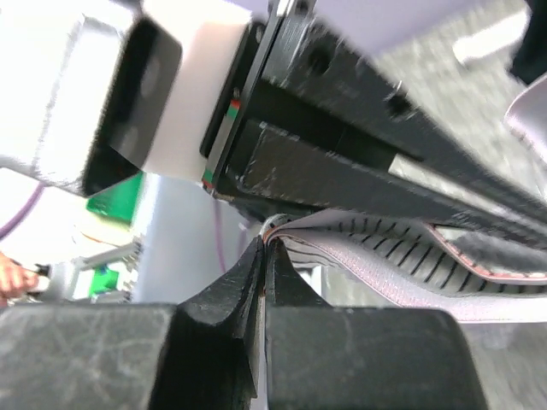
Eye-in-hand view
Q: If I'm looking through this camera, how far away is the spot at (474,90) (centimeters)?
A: 45.5
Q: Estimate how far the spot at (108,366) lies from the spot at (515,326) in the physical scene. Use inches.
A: 16.0
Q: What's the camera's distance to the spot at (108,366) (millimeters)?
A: 30
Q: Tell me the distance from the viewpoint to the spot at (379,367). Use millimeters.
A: 30
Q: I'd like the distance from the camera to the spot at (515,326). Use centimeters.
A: 33.1
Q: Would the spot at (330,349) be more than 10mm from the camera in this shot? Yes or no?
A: yes
